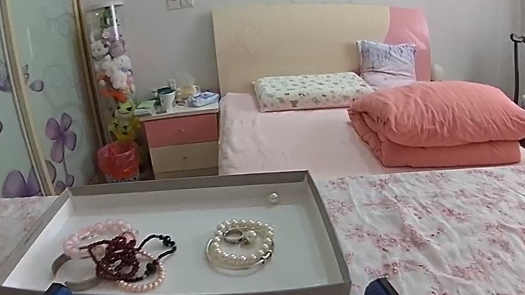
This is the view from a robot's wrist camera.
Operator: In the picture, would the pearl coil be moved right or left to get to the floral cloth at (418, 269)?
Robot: right
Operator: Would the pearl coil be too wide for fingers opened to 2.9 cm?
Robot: yep
